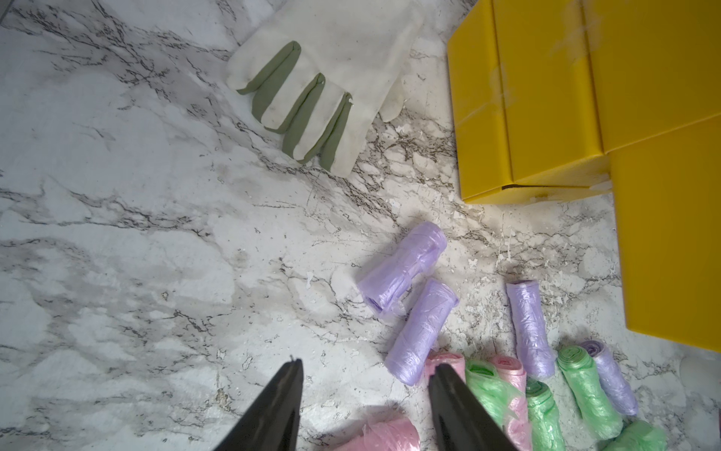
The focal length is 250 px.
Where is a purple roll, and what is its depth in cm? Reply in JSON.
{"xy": [406, 356], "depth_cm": 24.2}
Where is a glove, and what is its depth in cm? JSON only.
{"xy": [319, 63], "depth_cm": 26.5}
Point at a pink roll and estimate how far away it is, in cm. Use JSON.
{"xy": [509, 367], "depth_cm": 28.5}
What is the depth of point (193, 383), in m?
0.207
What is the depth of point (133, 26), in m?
0.219
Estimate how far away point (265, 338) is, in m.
0.229
